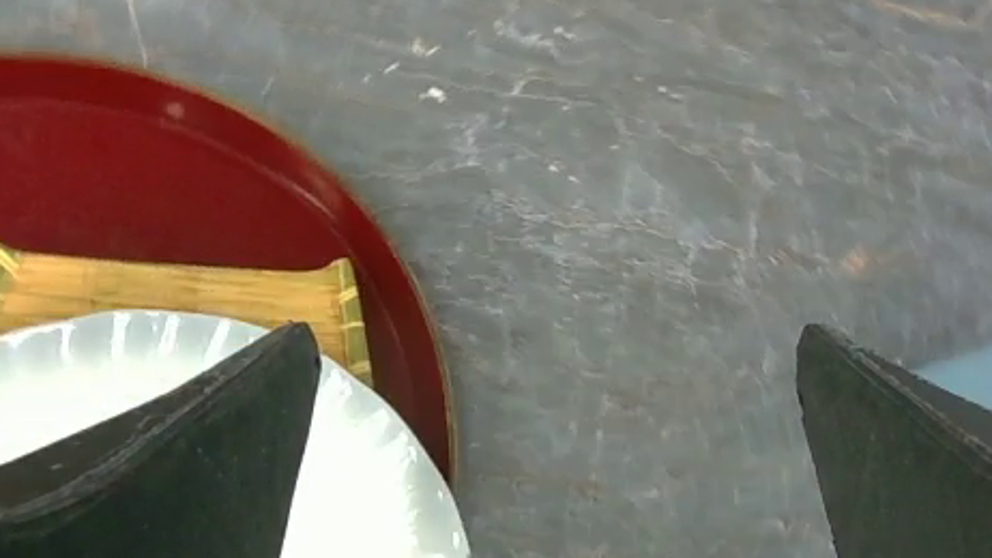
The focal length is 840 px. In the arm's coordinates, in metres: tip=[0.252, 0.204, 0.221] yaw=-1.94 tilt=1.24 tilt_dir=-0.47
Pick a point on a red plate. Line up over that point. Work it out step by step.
Red plate: at (71, 157)
Spot straight below the gripper: (404, 452)
Error right in the image ≈ -0.136 m
Error up in the image ≈ 0.106 m
Image right, in the arm's axes = (cos(yaw), sin(yaw)) = (cos(-1.94), sin(-1.94)) = (-0.361, -0.933)
Image up, in the arm's axes = (-sin(yaw), cos(yaw)) = (0.933, -0.361)
Move = error right · image right + error up · image up = -0.136 · (-0.361, -0.933) + 0.106 · (0.933, -0.361) = (0.148, 0.089) m
Goal = tip + move = (0.252, 0.204) + (0.148, 0.089) = (0.400, 0.293) m
Length of the move = √(0.148² + 0.089²) = 0.173 m
Lined up before moving (within 0.02 m)? 0.173 ≥ 0.02, so no
